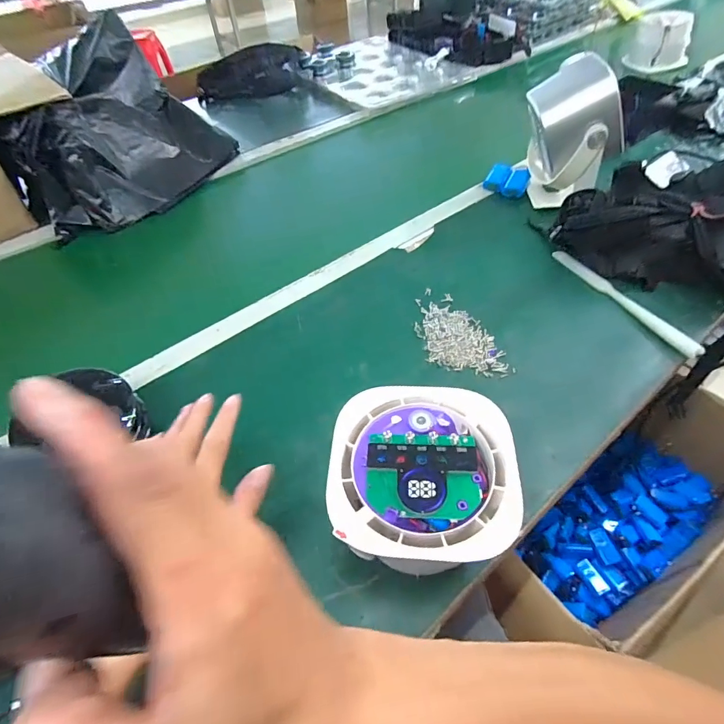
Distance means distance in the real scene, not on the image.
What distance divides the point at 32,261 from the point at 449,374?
73.7cm

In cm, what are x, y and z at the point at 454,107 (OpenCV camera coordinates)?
(25.2, -69.4, 115.6)

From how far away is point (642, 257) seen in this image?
55.7cm

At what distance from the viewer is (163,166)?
0.818m

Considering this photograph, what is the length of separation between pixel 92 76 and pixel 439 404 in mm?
870

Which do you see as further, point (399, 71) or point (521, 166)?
point (399, 71)

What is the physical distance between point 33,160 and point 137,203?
0.158 metres

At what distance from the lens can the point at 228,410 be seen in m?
0.328

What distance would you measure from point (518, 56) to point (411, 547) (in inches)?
54.76

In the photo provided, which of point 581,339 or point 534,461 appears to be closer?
point 534,461

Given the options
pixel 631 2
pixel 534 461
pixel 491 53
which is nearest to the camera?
pixel 534 461

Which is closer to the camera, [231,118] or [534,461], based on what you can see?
[534,461]

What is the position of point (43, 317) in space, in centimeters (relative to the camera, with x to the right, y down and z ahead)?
(-58.0, -8.0, 77.3)

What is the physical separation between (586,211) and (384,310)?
0.318 metres

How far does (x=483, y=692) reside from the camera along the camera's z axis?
0.176 meters

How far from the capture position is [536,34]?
50.11 inches

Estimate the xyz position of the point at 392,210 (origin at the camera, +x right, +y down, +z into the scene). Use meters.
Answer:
(0.094, -0.472, 1.322)

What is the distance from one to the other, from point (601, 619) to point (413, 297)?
74.7cm

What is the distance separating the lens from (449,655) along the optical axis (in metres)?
0.184

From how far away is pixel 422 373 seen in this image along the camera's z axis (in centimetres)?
49.9

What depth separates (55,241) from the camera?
755 millimetres

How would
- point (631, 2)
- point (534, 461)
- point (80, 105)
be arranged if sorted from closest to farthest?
point (534, 461) → point (80, 105) → point (631, 2)

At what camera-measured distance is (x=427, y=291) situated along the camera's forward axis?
594 millimetres
